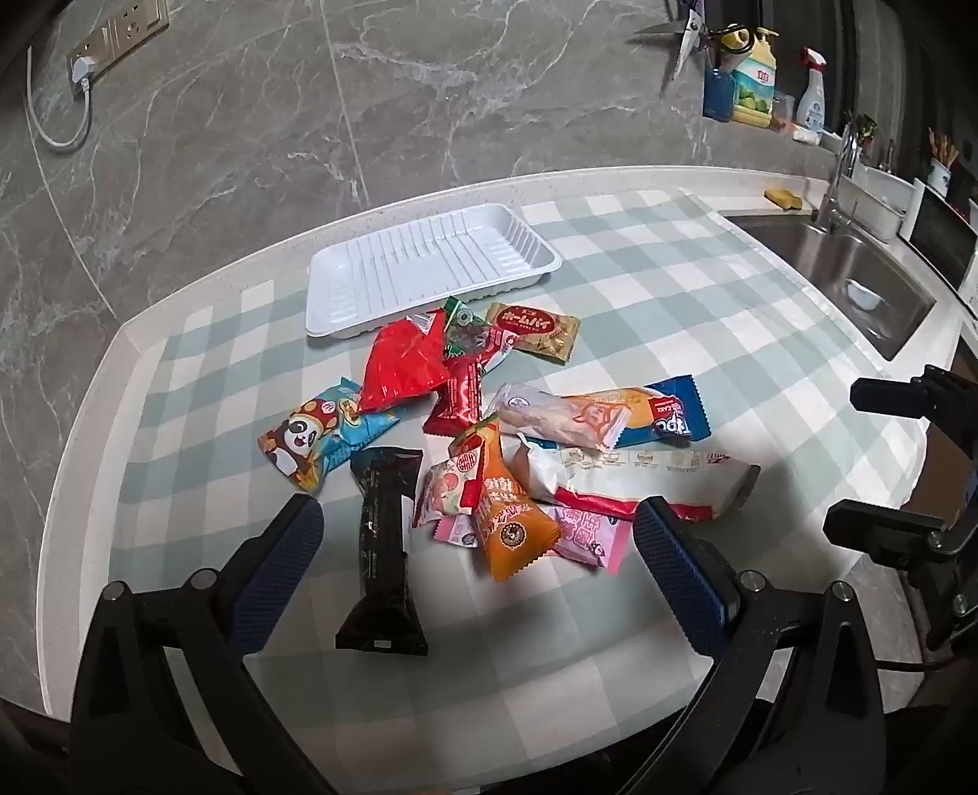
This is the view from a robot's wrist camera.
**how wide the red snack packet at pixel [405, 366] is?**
0.068 metres, roughly.

